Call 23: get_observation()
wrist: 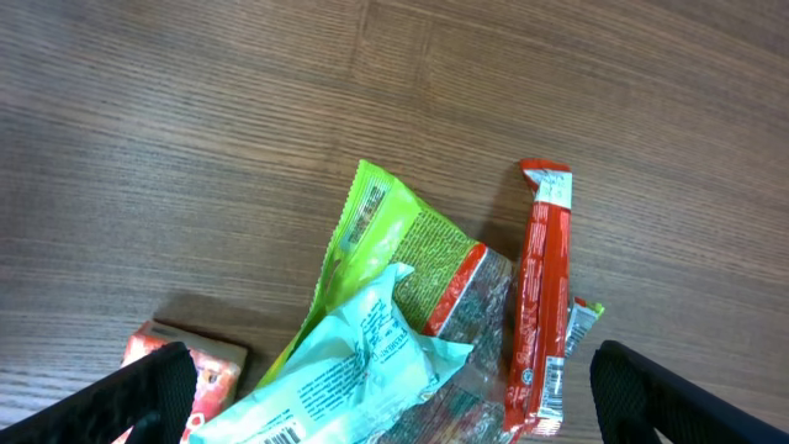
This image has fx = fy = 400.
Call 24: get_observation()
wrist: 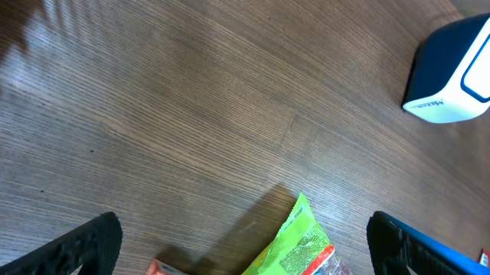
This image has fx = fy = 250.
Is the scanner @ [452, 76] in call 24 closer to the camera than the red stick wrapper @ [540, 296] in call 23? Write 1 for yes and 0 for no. 0
